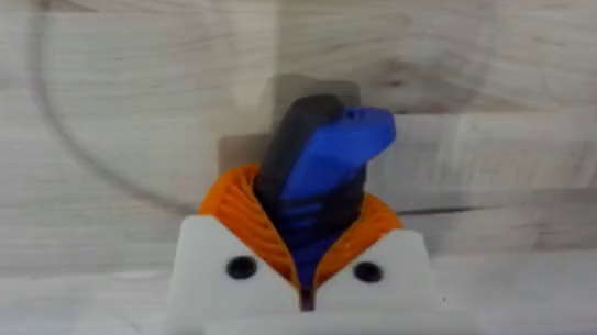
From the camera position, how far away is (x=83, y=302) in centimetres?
23.1

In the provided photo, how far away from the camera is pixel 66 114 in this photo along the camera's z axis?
0.588 feet

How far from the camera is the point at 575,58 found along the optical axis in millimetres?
192

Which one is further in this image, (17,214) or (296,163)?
(17,214)

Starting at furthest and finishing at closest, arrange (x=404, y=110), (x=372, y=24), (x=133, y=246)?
(x=133, y=246) → (x=404, y=110) → (x=372, y=24)

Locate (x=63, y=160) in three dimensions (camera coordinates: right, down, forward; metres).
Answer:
(-0.111, -0.003, 0.189)

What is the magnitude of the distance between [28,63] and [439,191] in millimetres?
205

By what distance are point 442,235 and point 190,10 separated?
0.18 metres

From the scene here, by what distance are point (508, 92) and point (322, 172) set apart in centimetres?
10.6

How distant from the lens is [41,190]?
0.20 metres

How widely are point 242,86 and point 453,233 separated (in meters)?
0.15

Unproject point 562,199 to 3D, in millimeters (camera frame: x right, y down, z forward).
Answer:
(151, 18, 232)

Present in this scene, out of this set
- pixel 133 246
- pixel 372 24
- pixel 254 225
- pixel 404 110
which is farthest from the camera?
pixel 133 246

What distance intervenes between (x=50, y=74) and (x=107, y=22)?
0.114ft

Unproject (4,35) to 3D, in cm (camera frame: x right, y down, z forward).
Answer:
(-11.9, -5.4, 16.1)

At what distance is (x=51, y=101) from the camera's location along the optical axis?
6.92 inches

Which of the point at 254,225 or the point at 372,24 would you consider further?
the point at 372,24

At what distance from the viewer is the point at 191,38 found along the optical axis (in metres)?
0.17

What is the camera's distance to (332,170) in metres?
0.16

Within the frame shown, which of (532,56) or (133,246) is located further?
(133,246)

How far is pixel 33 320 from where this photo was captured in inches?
9.21

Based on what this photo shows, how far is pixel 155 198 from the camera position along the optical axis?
204 millimetres

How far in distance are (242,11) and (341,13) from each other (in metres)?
0.04
